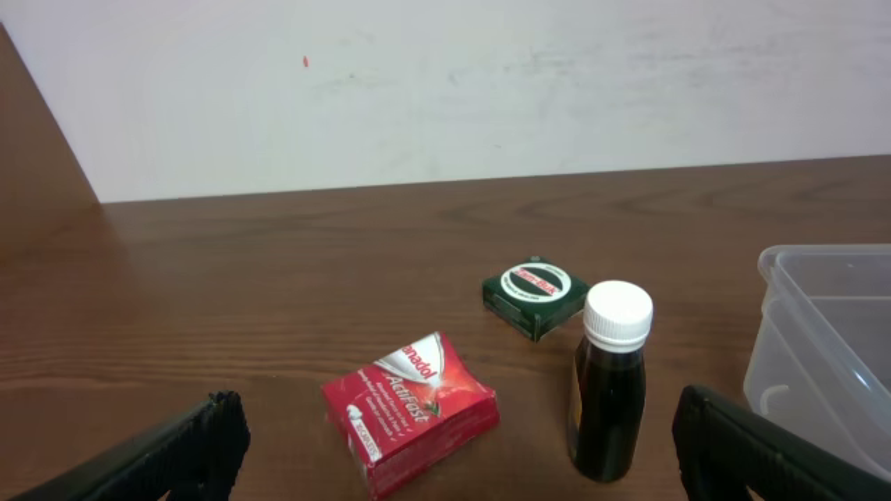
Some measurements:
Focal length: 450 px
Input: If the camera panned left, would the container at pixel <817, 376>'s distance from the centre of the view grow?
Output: yes
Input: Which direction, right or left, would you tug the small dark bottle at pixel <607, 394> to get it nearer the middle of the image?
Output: left
